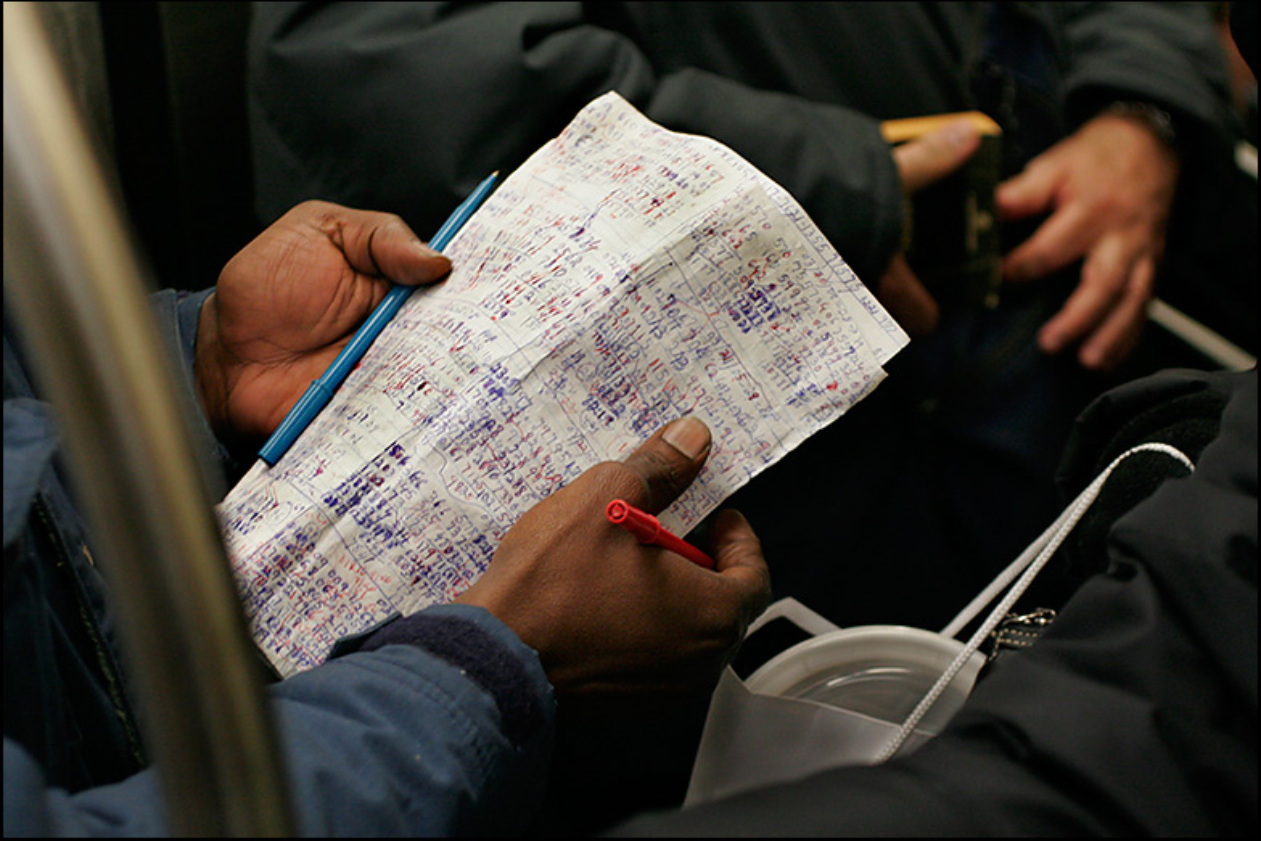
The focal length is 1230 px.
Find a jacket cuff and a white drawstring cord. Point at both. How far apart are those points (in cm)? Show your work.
Jacket cuff: pixel (478, 660), depth ≈ 42.3 cm
White drawstring cord: pixel (1015, 590), depth ≈ 49.8 cm
Offset across the image ≈ 20.9 cm
Depth offset = 49.8 - 42.3 = 7.5 cm
Straight-line distance = √(offset across the image² + depth offset²) = √(20.9² + 7.5²) = 22.2 cm
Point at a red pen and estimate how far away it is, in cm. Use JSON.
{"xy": [653, 533], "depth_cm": 46.8}
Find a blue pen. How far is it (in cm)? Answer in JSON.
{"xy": [362, 340], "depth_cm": 49.6}
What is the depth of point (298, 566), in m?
0.475
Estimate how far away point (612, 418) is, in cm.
47.3
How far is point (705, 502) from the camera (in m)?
0.477
